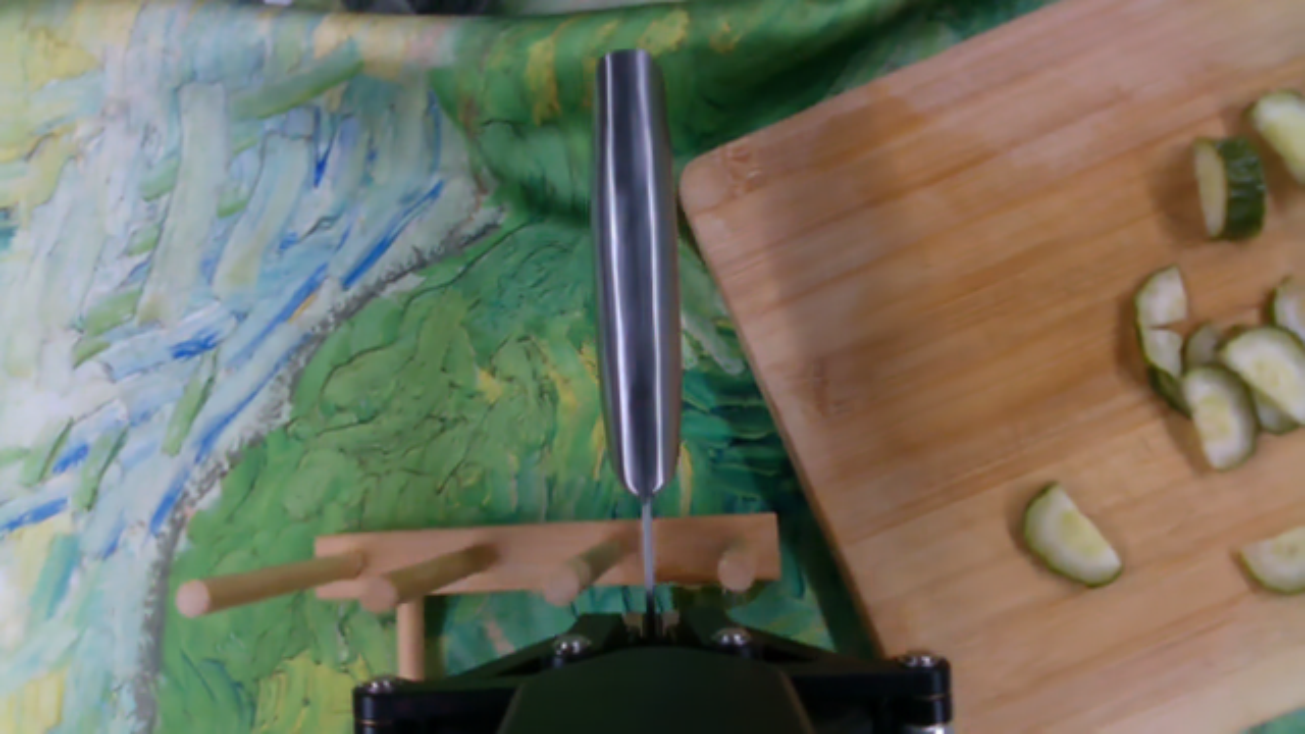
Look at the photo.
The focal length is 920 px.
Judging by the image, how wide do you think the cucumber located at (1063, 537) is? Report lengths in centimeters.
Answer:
2 centimeters
